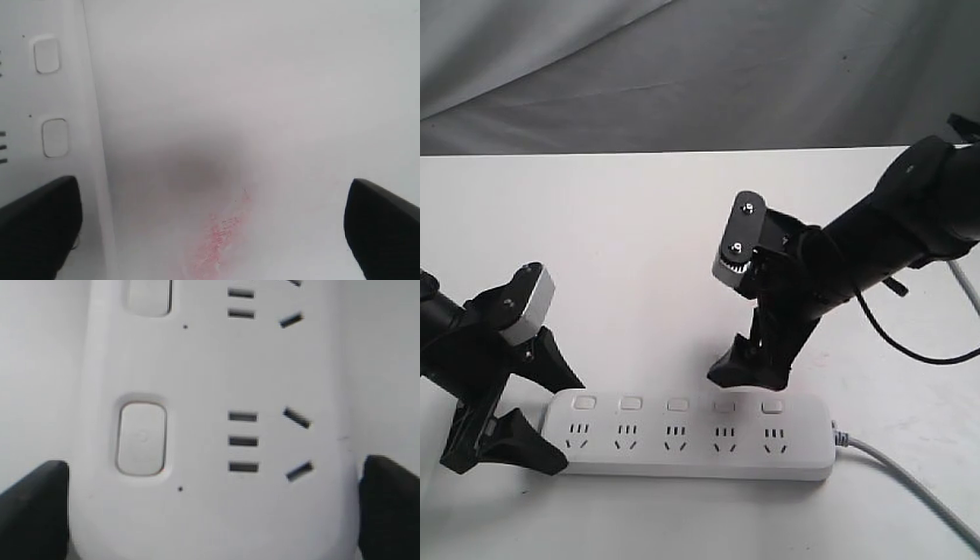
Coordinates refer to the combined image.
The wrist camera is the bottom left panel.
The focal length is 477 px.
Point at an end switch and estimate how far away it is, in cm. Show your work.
Position in the image: (141, 437)
Endpoints: (140, 476), (143, 401)
Span in the image = √((143 − 140)² + (476 − 401)²) = 75 px
Actual span ≈ 1.8 cm
Distance from the camera = focal length × actual span ÷ span in the image = 477 × 1.8 ÷ 75 = 11.4 cm
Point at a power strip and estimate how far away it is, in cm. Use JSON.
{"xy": [212, 504], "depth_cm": 11.3}
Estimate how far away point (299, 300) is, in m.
0.136
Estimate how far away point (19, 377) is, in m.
0.144
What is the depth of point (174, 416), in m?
0.119
